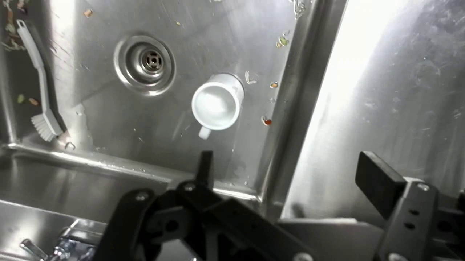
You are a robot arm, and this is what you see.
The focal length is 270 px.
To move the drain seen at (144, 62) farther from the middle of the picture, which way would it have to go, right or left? Left
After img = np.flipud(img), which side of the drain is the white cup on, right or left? Right
